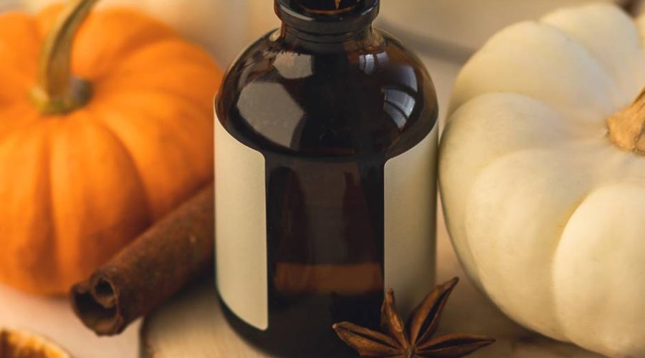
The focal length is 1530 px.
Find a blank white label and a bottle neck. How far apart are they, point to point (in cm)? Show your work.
Blank white label: at (241, 228), depth ≈ 32.8 cm
Bottle neck: at (326, 38), depth ≈ 31.1 cm
Offset in the image plane ≈ 4.3 cm
Depth offset = 32.8 − 31.1 = 1.7 cm
Total distance = √(offset in the image plane² + depth offset²) = √(4.3² + 1.7²) = 4.6 cm
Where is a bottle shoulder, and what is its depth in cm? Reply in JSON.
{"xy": [327, 98], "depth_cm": 30.9}
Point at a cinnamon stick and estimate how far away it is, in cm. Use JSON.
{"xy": [149, 268], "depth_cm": 35.1}
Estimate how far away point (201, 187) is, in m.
0.38
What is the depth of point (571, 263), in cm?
30.5
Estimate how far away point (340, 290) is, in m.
0.33
